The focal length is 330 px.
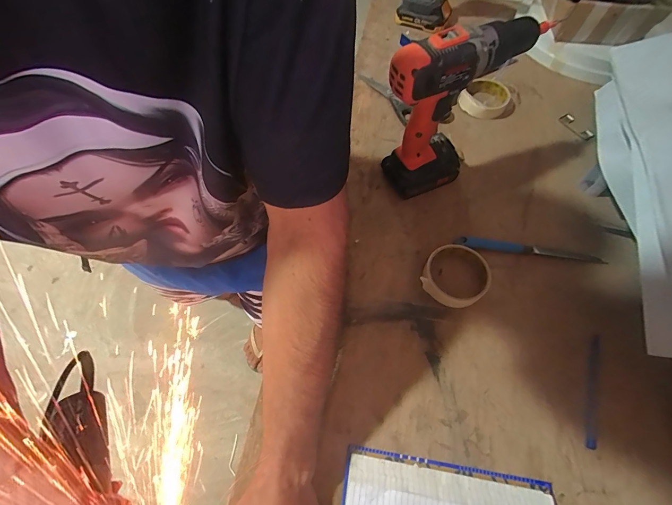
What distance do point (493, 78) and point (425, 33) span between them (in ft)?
0.686

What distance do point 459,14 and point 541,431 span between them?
883mm

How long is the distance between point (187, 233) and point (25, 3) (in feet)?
0.773

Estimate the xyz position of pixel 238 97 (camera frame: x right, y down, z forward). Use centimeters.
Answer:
(-6.0, -9.5, 20.0)

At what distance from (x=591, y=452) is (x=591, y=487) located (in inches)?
1.32

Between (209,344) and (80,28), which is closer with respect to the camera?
(80,28)

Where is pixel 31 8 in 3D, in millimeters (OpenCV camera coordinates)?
(-134, -107, 143)

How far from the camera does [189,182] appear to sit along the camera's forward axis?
0.989 ft

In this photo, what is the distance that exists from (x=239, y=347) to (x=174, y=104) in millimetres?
1132

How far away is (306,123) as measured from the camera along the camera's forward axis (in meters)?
0.201

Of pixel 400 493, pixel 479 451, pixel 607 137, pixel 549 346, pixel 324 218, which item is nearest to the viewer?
pixel 324 218

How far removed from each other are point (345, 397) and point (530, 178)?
45.7 cm

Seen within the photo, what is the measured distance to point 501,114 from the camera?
62.1 centimetres

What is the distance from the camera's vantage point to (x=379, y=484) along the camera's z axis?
0.336 m

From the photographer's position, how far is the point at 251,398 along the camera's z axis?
1.128 m

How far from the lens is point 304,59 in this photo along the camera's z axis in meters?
0.180

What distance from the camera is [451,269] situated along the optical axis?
0.467 meters

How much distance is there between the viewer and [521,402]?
0.382m

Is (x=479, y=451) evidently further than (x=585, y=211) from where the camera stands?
No

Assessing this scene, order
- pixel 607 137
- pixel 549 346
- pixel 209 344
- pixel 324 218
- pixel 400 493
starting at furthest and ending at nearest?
pixel 209 344, pixel 607 137, pixel 549 346, pixel 400 493, pixel 324 218

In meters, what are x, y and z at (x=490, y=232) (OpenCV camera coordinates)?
(0.233, -0.030, 0.494)

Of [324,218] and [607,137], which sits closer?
[324,218]

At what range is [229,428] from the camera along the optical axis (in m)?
1.103
